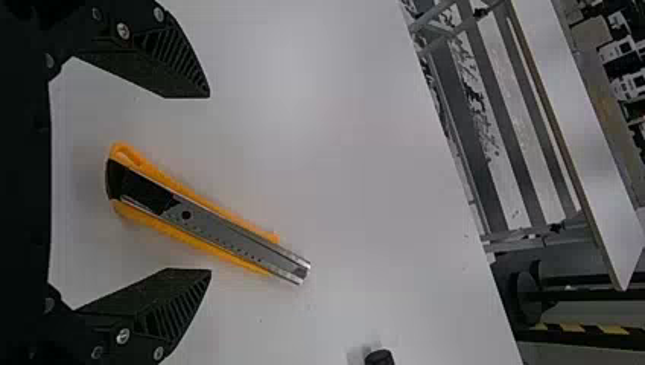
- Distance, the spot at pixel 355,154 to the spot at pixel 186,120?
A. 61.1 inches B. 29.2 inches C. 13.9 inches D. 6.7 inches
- D.
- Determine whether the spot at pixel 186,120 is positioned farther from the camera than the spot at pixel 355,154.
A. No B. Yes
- A.
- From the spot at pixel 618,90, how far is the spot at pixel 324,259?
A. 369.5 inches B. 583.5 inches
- A.
